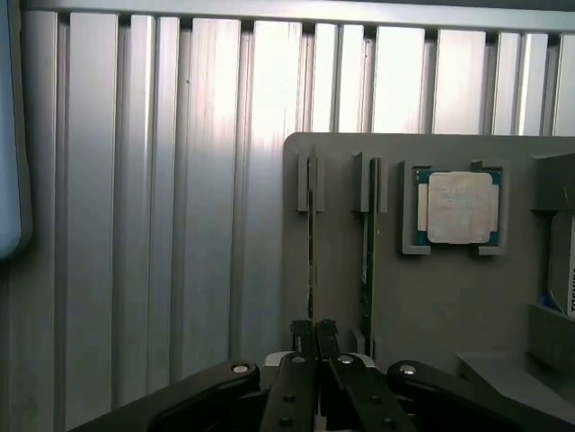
Q1. Does the square silver processor chip measure wider than 30 millimeters across? Answer in JSON.
A1. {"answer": true}

Q2. Let me check the distance from the square silver processor chip @ (462, 198) to the grey plastic holder plate @ (446, 301). In millimetres, please. Answer in JSON.
A2. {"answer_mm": 68}

Q3. Along the viewing direction, how far away is the grey plastic holder plate @ (446, 301) (millimetres)? Answer in JSON.
A3. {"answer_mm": 227}

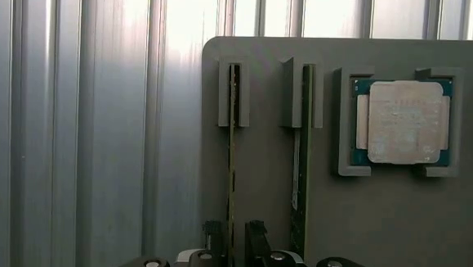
Q4. Let me check the distance from the grey plastic holder plate @ (395, 220) to the square silver processor chip @ (406, 125). In millimetres, please. Answer in JSON.
A4. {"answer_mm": 56}

Q5. Along the viewing direction, how far away is the grey plastic holder plate @ (395, 220) (millimetres)? Answer in JSON.
A5. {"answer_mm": 181}

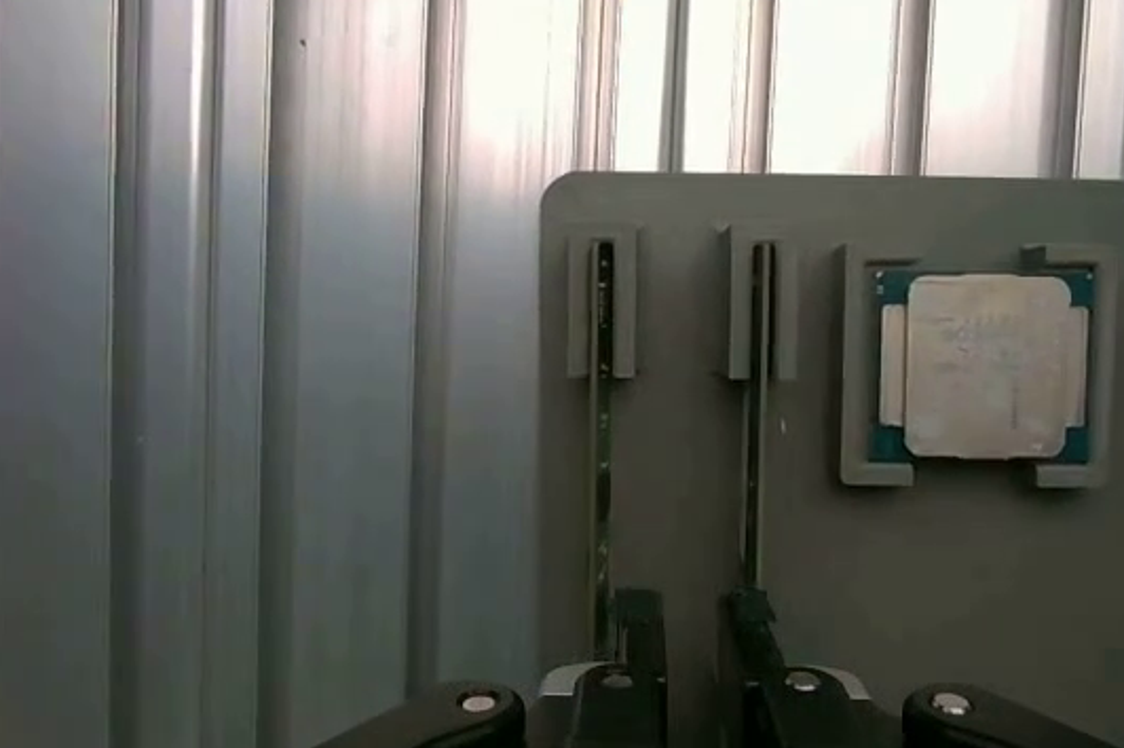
Q6. Let me check the distance from the square silver processor chip @ (985, 349) to the grey plastic holder plate @ (977, 575). In millimetres, please. Answer in JSON.
A6. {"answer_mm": 59}

Q7. Along the viewing direction, how far away is the grey plastic holder plate (millimetres)? Answer in JSON.
A7. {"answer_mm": 209}

